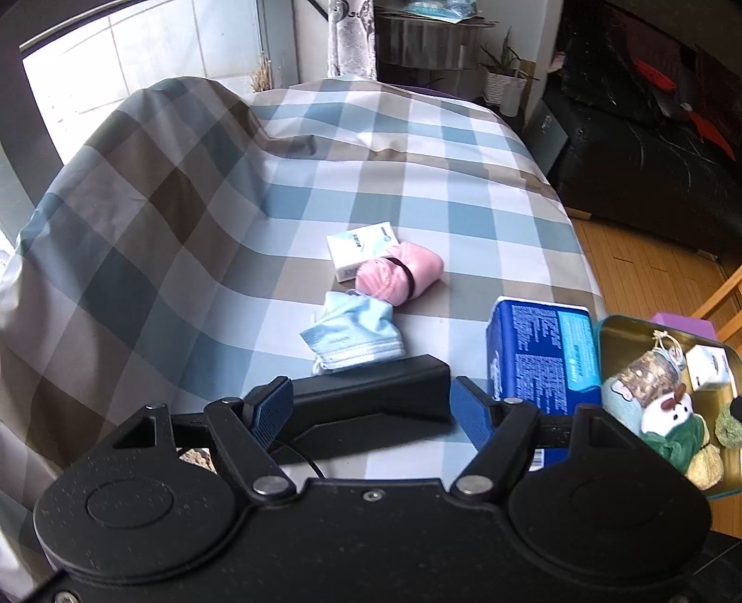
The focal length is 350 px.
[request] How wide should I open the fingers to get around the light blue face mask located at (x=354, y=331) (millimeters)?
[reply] around 76mm
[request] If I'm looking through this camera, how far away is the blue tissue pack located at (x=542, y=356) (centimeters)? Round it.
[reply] around 25cm
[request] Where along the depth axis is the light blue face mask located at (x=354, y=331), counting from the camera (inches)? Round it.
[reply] around 11in
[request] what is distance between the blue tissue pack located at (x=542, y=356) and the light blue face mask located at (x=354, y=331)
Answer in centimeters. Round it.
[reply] around 15cm
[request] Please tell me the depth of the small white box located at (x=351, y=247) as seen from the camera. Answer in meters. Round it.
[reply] around 0.35m
